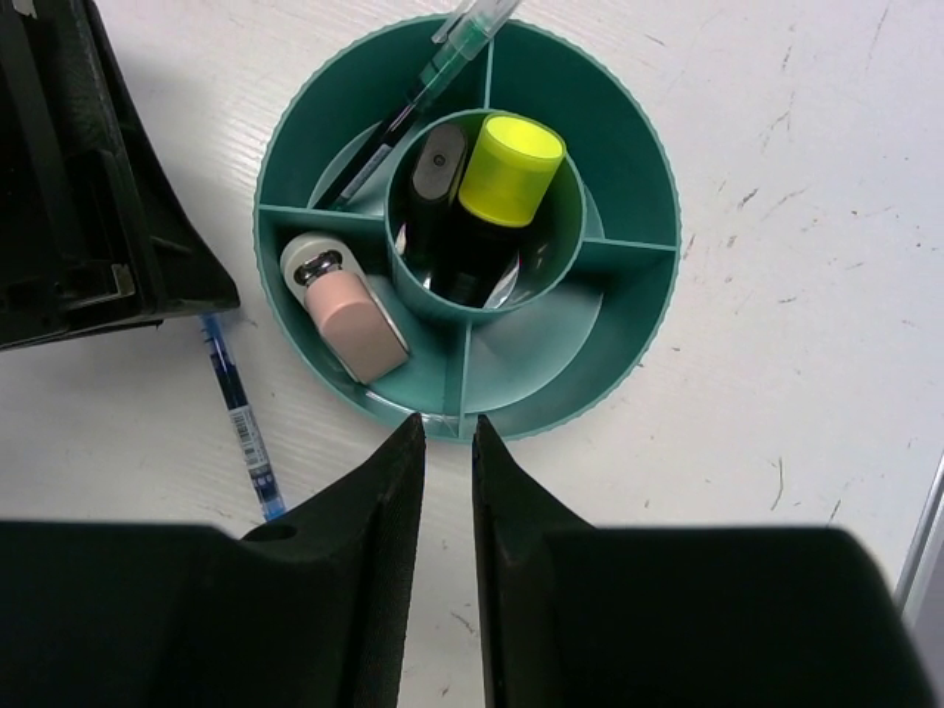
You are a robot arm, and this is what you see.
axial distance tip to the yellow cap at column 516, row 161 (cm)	7.2
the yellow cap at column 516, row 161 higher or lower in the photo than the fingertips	higher
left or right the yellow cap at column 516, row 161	right
